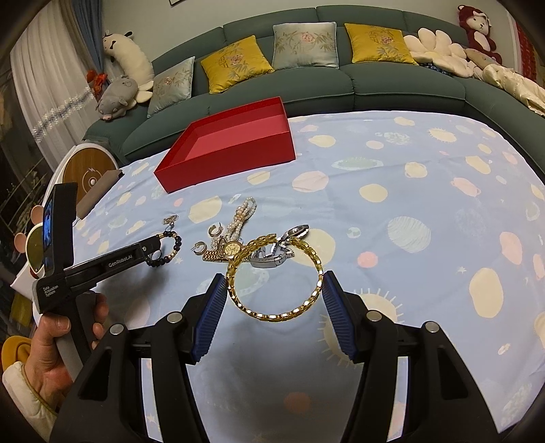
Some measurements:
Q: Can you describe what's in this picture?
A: A black gripper holds a gold bangle over a table with a spotted cloth, some jewelry and a red box, with a green sofa and cushions behind.
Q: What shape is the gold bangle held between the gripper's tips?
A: A round ring
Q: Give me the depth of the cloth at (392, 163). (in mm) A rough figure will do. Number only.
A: 258
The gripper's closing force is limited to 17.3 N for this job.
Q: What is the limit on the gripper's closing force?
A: The closing force is limited to 17.3 N.
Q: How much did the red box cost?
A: Can't tell from the photo
